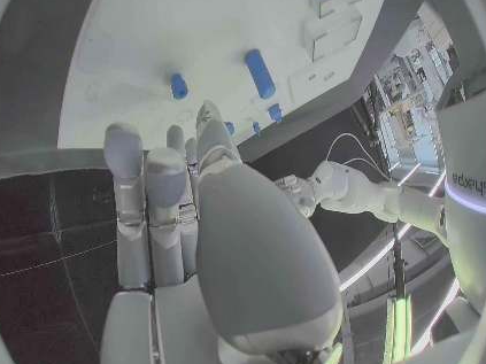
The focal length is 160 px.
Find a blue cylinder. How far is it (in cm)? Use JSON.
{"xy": [254, 61], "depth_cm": 13.3}
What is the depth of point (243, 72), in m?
0.168
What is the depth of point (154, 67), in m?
0.110
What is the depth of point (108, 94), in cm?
11.0
